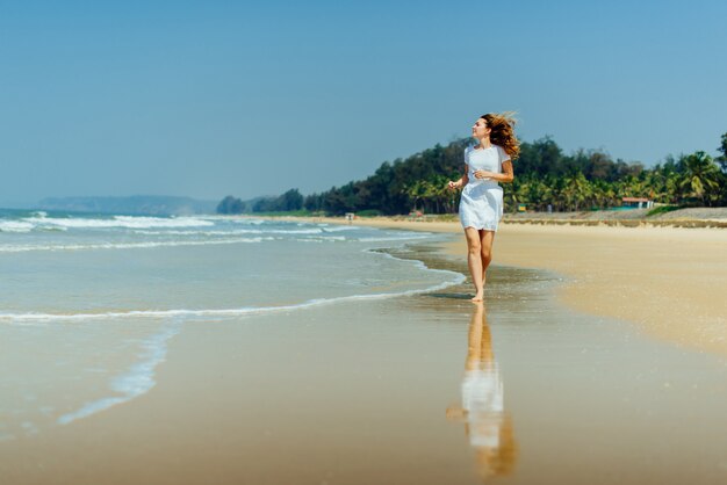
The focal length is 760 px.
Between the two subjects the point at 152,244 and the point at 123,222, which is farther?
the point at 123,222

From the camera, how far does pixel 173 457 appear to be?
2926mm

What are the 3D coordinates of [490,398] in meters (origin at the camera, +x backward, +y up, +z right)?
(-3.90, -0.80, 0.65)

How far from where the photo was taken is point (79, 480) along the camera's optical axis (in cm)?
268

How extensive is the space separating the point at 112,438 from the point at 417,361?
2249 mm

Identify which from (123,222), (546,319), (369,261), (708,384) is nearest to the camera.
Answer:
(708,384)

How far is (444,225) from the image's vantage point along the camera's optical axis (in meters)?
77.4

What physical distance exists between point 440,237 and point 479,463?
3479 centimetres

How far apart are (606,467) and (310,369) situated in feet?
7.26

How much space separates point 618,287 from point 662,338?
4257 mm

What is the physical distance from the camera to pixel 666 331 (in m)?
6.21

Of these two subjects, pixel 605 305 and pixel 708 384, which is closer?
pixel 708 384

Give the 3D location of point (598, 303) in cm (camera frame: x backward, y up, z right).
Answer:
(-824, -66, 255)

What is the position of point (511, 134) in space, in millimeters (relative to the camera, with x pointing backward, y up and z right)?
(-8109, 1156, 1577)

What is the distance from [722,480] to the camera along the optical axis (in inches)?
106

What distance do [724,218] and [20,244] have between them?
54673mm

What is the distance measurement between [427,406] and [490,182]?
4.82 meters

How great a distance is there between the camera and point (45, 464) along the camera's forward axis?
2.83 metres

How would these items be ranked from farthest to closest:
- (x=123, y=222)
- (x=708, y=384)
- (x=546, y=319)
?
(x=123, y=222), (x=546, y=319), (x=708, y=384)

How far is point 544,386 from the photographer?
13.7 ft

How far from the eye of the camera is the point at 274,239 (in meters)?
32.2

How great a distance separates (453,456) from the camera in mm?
2936

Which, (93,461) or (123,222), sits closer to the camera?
(93,461)
